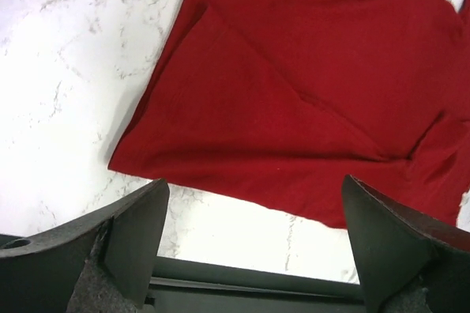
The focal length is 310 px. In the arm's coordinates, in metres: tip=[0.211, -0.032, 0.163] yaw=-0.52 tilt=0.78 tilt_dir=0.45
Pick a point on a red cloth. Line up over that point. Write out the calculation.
Red cloth: at (310, 69)
Going straight down, the gripper lands at: (173, 127)
Offset right in the image: about 0.152 m
Offset up in the image: about 0.047 m
Image right, in the arm's axes = (cos(yaw), sin(yaw)) = (cos(-0.52), sin(-0.52)) = (0.868, -0.497)
Image up, in the arm's axes = (-sin(yaw), cos(yaw)) = (0.497, 0.868)
Move = offset right * image right + offset up * image up = 0.152 * (0.868, -0.497) + 0.047 * (0.497, 0.868) = (0.155, -0.035) m
New position = tip + move = (0.211, -0.032) + (0.155, -0.035) = (0.366, -0.067) m
Distance to move = sqrt(0.155^2 + (-0.035)^2) = 0.159 m
Lined up before the move (within 0.02 m)? 0.159 >= 0.02, so no
